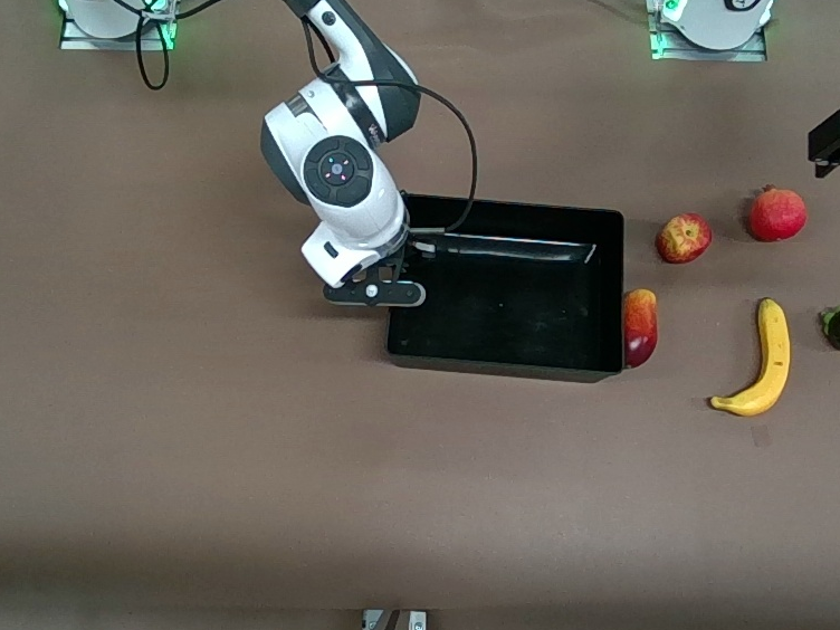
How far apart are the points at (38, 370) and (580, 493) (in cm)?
80.6
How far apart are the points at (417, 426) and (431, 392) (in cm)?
5.3
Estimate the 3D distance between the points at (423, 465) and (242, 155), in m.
0.58
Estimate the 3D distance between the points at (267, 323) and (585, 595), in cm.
59.1
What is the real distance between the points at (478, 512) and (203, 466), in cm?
39.3
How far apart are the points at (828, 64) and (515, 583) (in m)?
1.01
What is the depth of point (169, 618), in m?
0.96
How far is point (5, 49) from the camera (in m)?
1.26
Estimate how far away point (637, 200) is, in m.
1.17
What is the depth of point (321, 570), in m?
0.99
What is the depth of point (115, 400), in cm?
106.2
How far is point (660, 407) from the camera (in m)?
1.06
